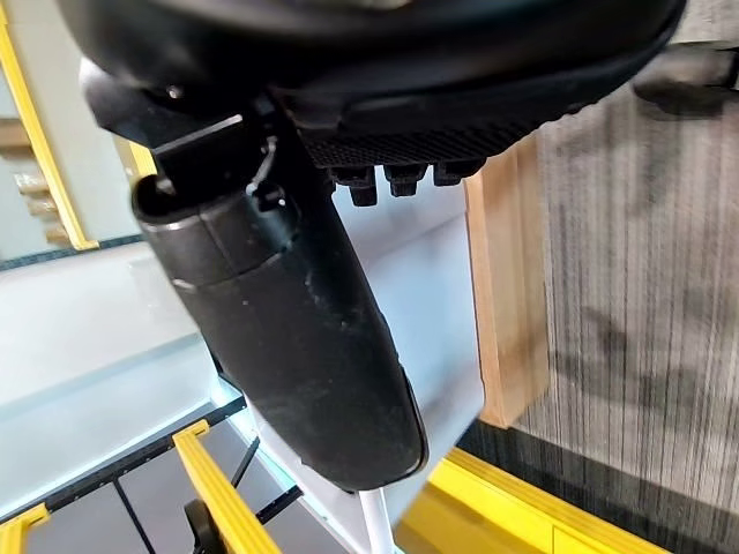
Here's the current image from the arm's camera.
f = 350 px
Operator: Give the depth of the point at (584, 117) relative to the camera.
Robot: 22.3in
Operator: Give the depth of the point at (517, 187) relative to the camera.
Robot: 24.6in
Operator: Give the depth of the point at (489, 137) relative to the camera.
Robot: 2.5in
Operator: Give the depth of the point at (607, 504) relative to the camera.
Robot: 28.9in
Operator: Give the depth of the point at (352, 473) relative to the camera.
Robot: 3.5in
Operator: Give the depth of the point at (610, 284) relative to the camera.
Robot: 24.1in
